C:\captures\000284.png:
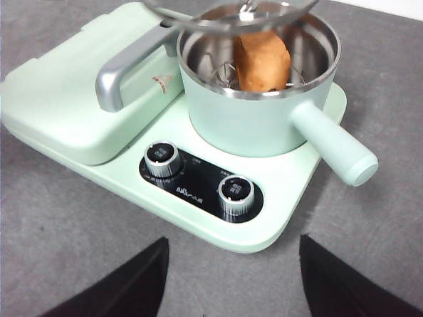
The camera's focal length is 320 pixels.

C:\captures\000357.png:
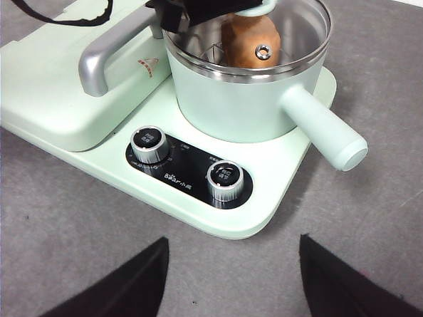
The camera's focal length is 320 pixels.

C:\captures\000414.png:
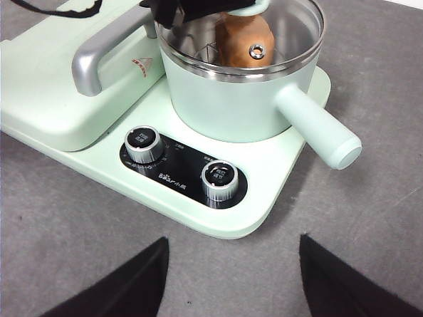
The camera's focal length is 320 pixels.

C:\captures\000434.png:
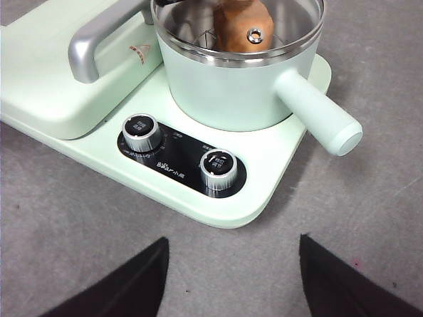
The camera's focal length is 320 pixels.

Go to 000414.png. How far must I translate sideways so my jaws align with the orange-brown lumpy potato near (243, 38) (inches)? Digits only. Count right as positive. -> 0.4
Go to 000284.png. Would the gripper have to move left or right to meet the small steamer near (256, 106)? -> right
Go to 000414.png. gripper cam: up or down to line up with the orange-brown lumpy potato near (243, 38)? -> up
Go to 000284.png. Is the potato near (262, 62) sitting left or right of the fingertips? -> right
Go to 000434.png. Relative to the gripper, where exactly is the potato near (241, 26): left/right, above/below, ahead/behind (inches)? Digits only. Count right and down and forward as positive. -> (0.3, -3.4, 8.4)
